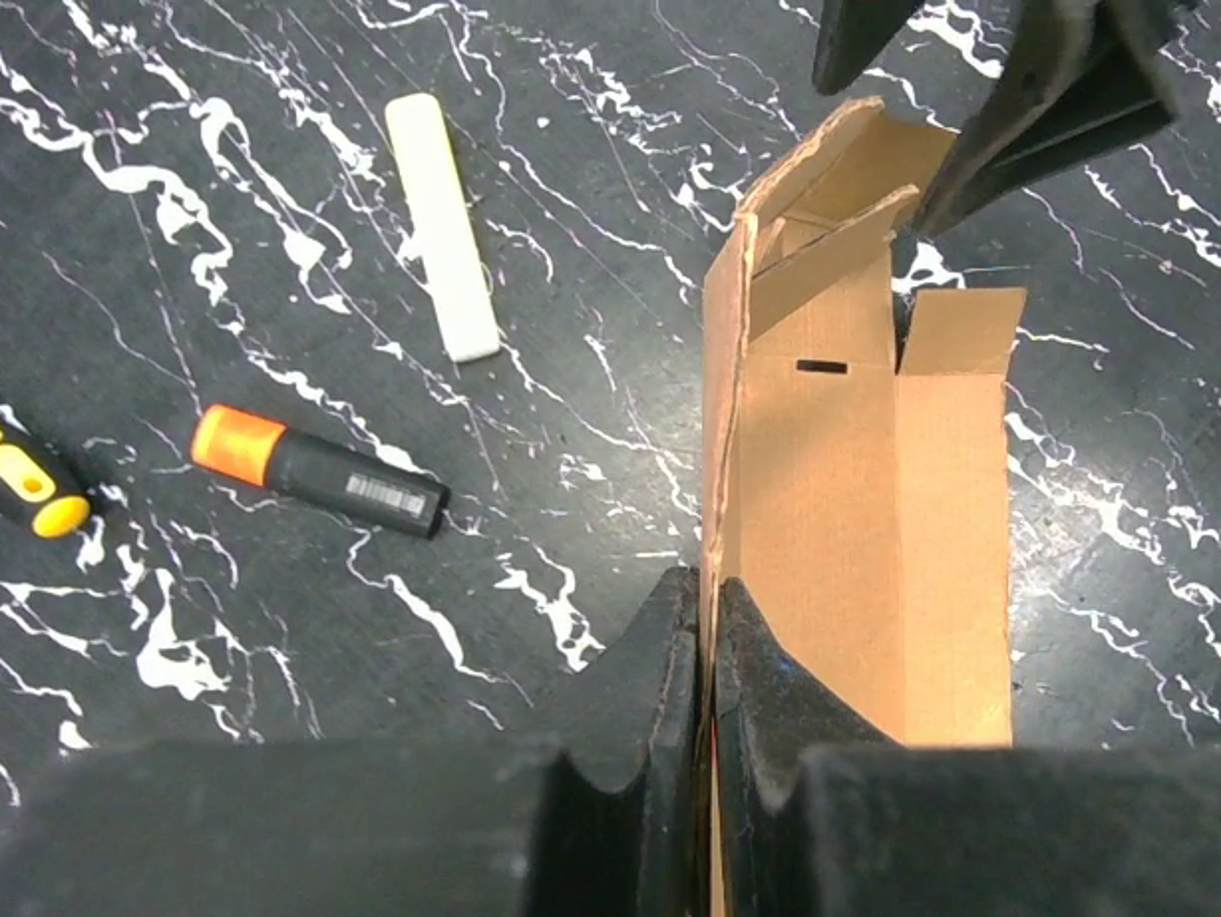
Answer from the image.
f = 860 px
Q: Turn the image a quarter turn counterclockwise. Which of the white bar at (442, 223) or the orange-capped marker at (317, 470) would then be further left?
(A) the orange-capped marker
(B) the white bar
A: (B)
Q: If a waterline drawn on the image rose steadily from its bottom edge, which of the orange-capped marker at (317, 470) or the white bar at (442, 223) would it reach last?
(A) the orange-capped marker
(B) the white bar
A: (B)
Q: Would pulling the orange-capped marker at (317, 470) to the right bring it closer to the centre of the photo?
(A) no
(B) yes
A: (B)
